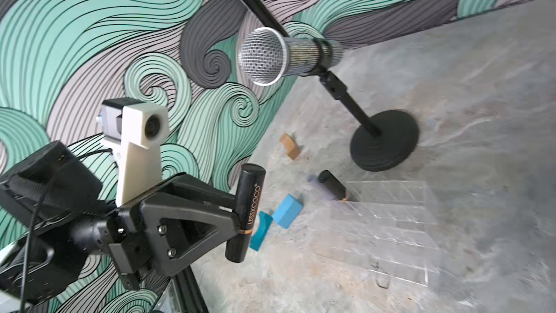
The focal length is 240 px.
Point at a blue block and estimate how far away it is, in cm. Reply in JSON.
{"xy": [289, 209], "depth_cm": 44.4}
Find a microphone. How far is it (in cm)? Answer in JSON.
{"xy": [275, 56], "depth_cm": 24.0}
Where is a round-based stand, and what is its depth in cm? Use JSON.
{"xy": [378, 153], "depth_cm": 37.0}
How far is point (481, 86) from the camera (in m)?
0.310
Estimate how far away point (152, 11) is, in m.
0.591
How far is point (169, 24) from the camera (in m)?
0.614
